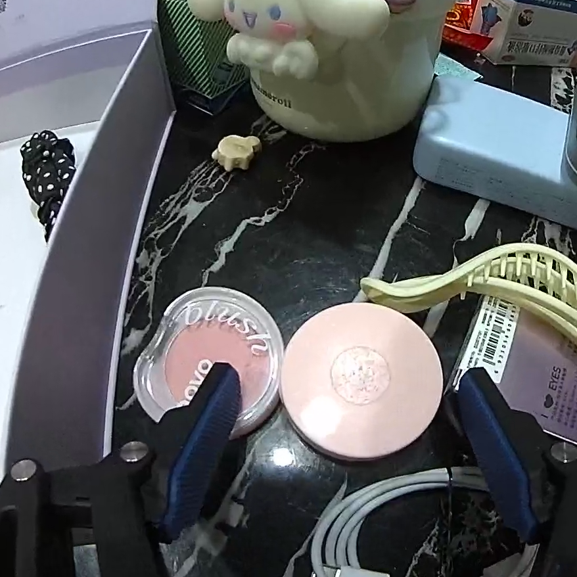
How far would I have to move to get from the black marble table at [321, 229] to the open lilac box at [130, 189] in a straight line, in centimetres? 8.7cm.
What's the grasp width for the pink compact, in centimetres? 4.9cm.
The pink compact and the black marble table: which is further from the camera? The black marble table.
